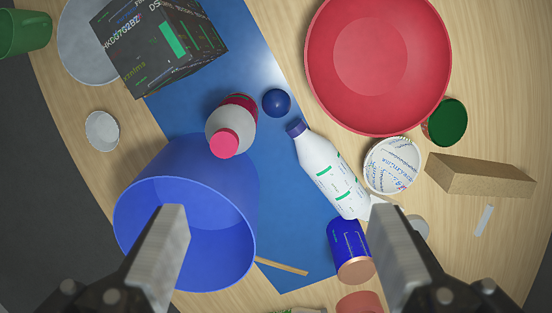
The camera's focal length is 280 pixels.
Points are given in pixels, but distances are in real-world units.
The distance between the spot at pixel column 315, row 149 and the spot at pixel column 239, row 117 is 0.131 meters.
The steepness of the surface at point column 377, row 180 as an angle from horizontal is 58 deg.
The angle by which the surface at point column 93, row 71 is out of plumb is 28 deg.
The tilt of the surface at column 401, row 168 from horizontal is 54 deg.
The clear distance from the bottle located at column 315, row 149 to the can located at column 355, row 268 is 0.018 meters.
